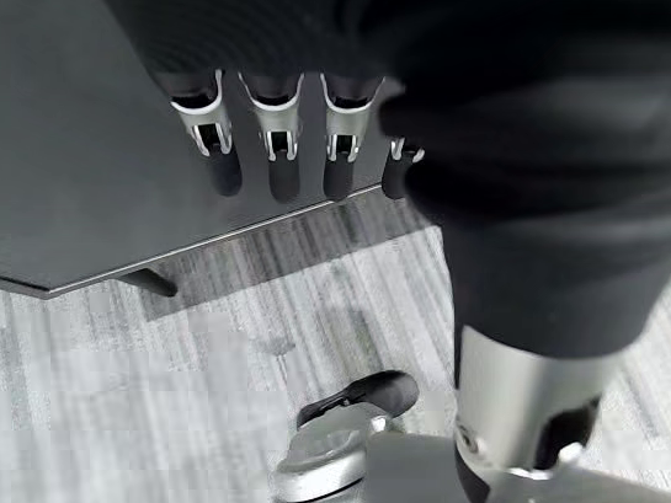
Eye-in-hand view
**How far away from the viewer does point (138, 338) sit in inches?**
From where the picture was taken, point (138, 338) is about 24.0 inches away.

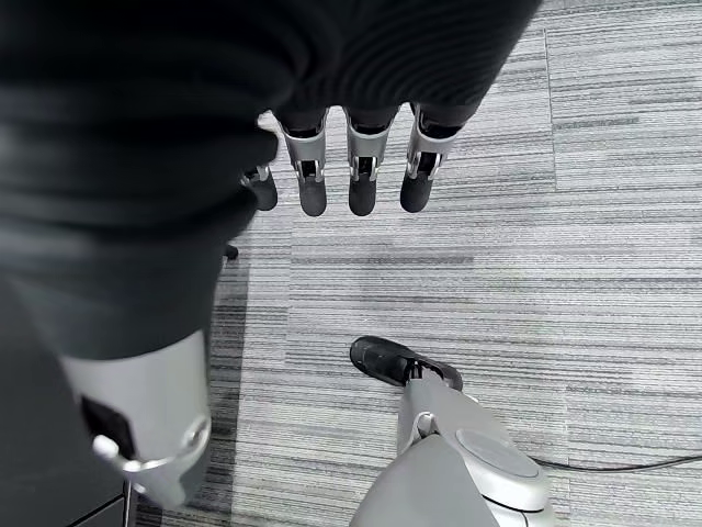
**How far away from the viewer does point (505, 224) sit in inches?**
From where the picture was taken, point (505, 224) is about 22.7 inches away.

